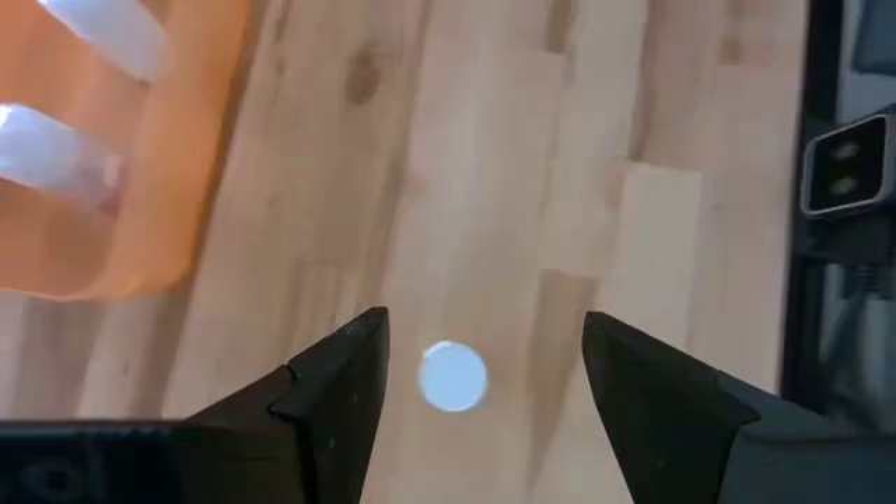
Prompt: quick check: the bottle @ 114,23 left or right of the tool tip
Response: The bottle @ 114,23 is positioned to the gripper's left.

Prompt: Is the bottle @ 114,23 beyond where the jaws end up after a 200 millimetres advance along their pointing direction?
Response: No.

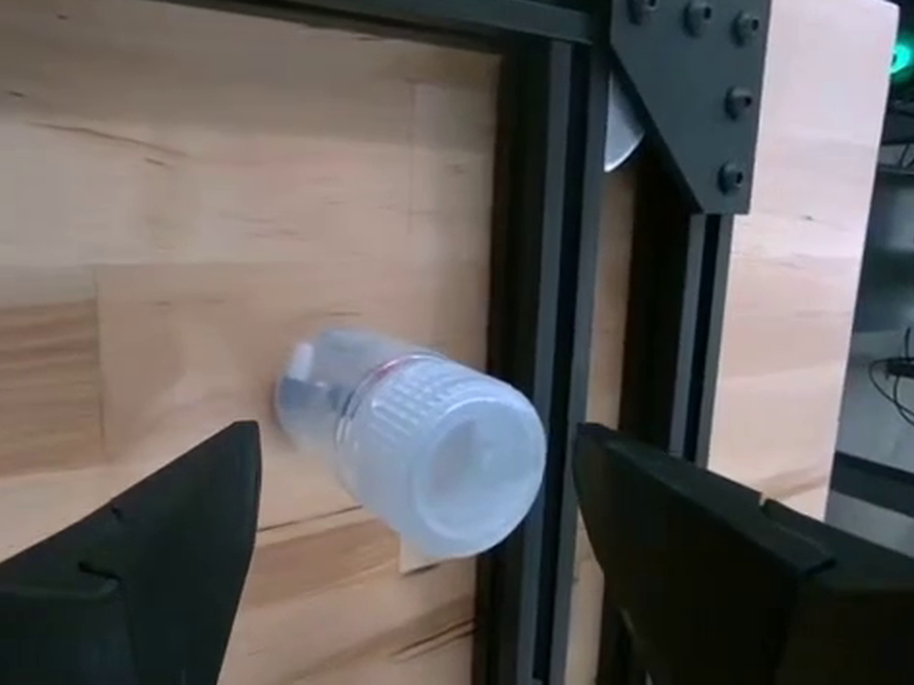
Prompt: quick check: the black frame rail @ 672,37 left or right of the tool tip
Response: The black frame rail @ 672,37 is positioned to the gripper's right.

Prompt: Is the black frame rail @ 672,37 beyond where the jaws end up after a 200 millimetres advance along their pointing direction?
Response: No.

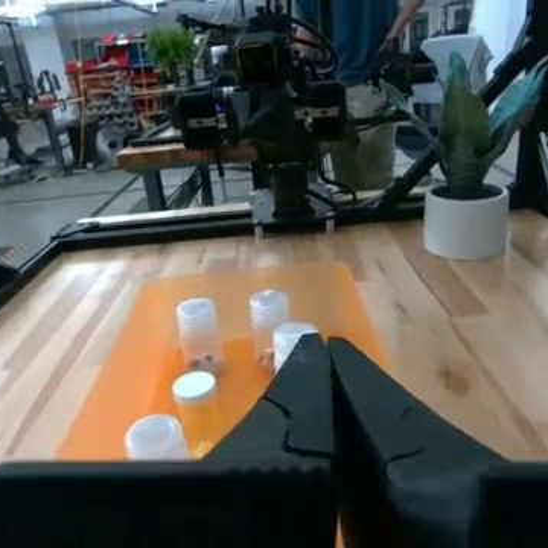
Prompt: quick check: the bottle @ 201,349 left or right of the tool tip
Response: The bottle @ 201,349 is positioned to the gripper's left.

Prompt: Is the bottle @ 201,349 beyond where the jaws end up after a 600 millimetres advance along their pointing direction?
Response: No.

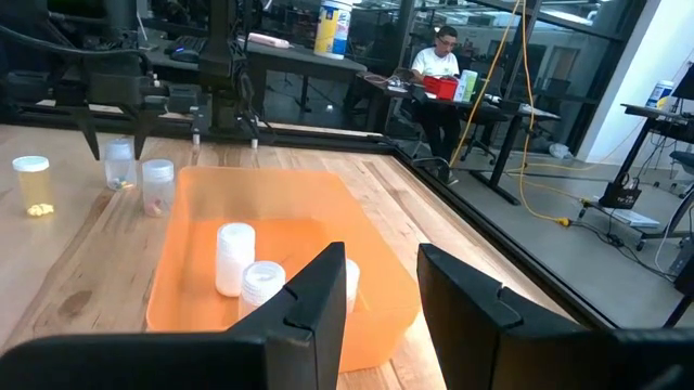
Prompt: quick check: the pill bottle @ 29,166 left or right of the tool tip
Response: The pill bottle @ 29,166 is positioned to the gripper's left.

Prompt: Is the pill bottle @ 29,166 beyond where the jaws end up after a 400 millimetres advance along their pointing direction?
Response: No.

